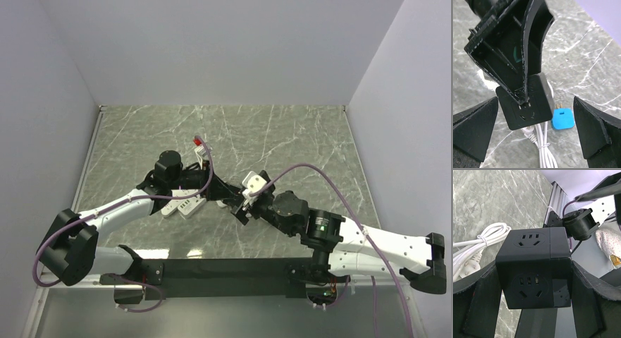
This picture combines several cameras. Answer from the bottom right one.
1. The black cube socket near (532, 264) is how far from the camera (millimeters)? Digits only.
117
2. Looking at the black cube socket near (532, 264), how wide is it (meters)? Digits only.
0.057
